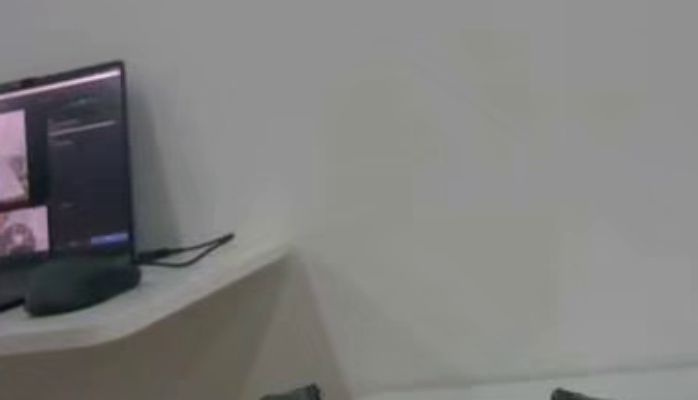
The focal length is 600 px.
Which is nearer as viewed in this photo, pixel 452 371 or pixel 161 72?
pixel 452 371

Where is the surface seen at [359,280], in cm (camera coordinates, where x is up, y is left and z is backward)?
(-10.1, -1.4, -74.9)

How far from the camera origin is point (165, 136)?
2.678 ft

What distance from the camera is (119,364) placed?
2.814 ft

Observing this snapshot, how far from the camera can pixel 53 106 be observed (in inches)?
32.62

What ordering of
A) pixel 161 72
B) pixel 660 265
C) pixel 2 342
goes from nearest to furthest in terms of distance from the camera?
1. pixel 2 342
2. pixel 660 265
3. pixel 161 72

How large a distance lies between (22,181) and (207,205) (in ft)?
0.80

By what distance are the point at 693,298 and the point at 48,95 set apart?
0.83 metres

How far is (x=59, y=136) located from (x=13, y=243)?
0.15 metres

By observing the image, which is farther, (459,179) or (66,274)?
(459,179)

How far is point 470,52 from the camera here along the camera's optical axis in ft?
2.27

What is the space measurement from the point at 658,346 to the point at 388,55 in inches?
18.14

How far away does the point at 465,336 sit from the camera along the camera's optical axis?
0.71m

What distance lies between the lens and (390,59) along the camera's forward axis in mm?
721

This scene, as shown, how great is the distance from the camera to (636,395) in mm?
587

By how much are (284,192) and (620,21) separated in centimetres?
43.9

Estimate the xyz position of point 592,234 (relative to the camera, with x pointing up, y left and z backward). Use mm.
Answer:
(-39, -280, -661)

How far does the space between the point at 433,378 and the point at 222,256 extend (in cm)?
29.5

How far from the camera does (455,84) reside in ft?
2.29

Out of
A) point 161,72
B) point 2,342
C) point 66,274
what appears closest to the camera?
point 2,342

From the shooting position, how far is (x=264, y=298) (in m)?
0.79

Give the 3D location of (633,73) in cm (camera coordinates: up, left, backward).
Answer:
(13.8, -31.2, -64.0)

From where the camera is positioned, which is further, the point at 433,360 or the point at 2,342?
the point at 433,360
